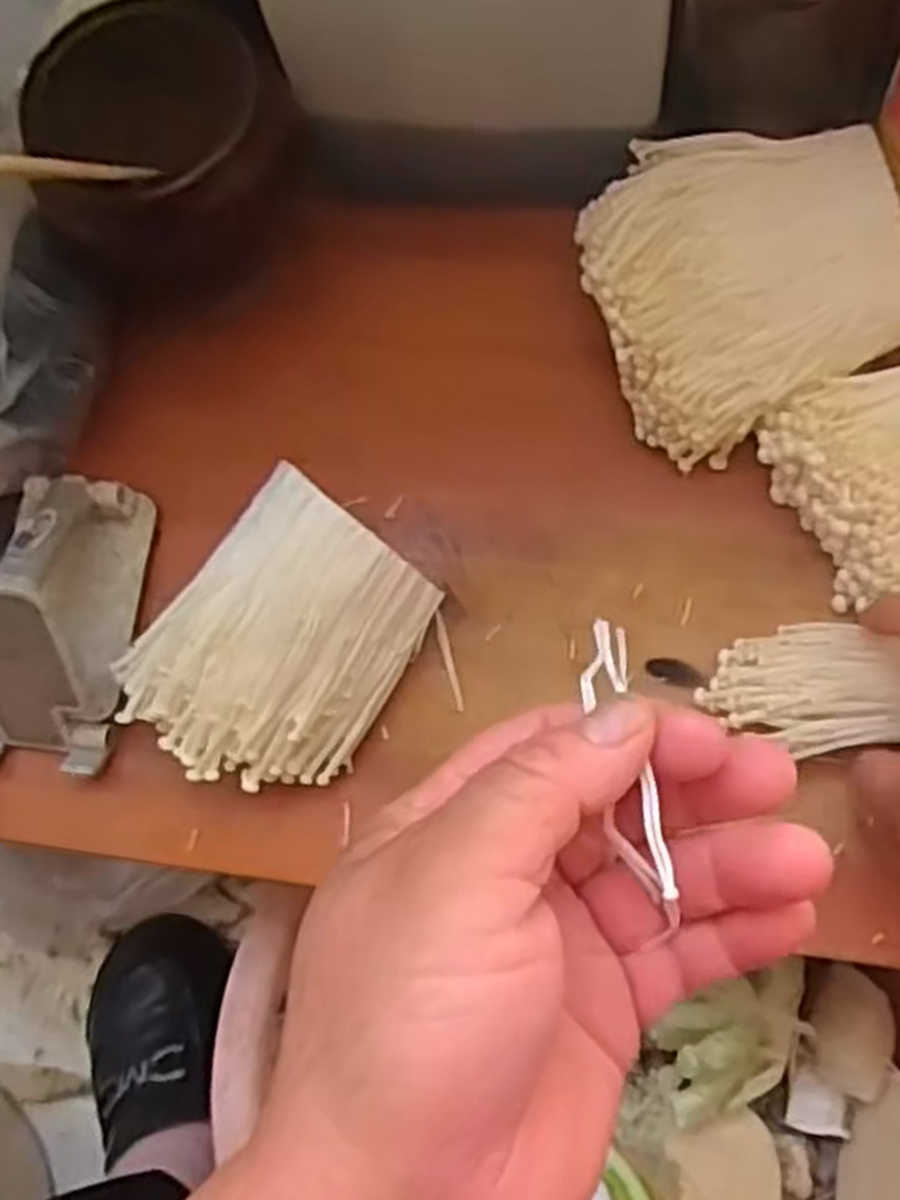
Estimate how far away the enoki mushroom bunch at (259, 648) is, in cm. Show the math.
Endpoints: (383, 540), (187, 779)
True size ≈ 13.0 cm
Size in the image = √((383 - 187)² + (779 - 540)²) = 309 px
Focal length ≈ 1070 px
Depth = focal length · true size / size in the image = 1070 · 13.0 / 309 = 45.0 cm
